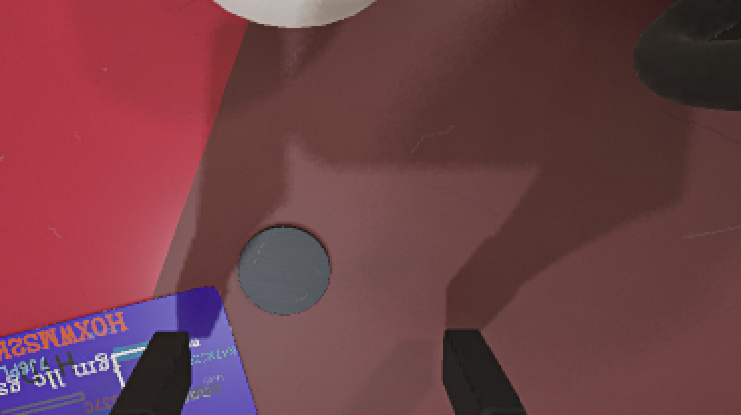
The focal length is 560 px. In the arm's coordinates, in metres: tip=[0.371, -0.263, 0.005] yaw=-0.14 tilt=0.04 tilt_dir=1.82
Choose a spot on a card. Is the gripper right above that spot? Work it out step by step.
Card: at (70, 388)
Where the gripper would land: (316, 329)
Offset right in the picture ≈ -0.069 m
Offset up in the picture ≈ -0.018 m
Picture right, in the arm's axes = (cos(yaw), sin(yaw)) = (cos(-0.14), sin(-0.14)) = (0.990, -0.140)
Picture up, in the arm's axes = (-sin(yaw), cos(yaw)) = (0.140, 0.990)
Move = offset right * picture right + offset up * picture up = -0.069 * (0.990, -0.140) + (-0.018) * (0.140, 0.990) = (-0.071, -0.008) m
Goal = tip + move = (0.371, -0.263) + (-0.071, -0.008) = (0.300, -0.271) m
Length of the move = sqrt((-0.071)^2 + (-0.008)^2) = 0.071 m
Lined up (within 0.02 m)? 0.071 >= 0.02, so no
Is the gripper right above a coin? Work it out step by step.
Coin: at (285, 269)
Where the gripper would land: (316, 329)
Offset right in the picture ≈ -0.009 m
Offset up in the picture ≈ 0.018 m
Picture right, in the arm's axes = (cos(yaw), sin(yaw)) = (cos(-0.14), sin(-0.14)) = (0.990, -0.140)
Picture up, in the arm's axes = (-sin(yaw), cos(yaw)) = (0.140, 0.990)
Move = offset right * picture right + offset up * picture up = -0.009 * (0.990, -0.140) + 0.018 * (0.140, 0.990) = (-0.006, 0.019) m
Goal = tip + move = (0.371, -0.263) + (-0.006, 0.019) = (0.365, -0.244) m
Length of the move = sqrt((-0.006)^2 + 0.019^2) = 0.01992 m
Lined up (within 0.02 m)? 0.01992 < 0.02, so yes
